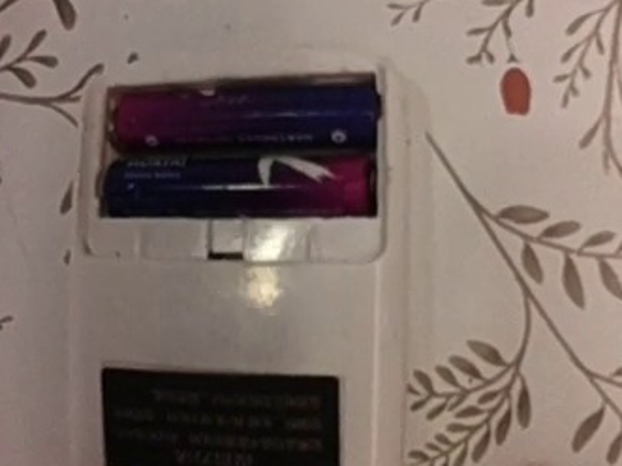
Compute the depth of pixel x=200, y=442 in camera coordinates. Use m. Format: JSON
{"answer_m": 0.092}

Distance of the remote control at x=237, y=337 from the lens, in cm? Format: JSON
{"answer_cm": 9.2}

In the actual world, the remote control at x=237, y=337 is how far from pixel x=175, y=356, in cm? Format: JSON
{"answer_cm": 1.0}

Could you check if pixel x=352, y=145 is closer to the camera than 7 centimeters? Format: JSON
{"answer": false}

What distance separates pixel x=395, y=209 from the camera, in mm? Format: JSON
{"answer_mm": 96}

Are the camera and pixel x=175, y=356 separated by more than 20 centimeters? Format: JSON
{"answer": false}

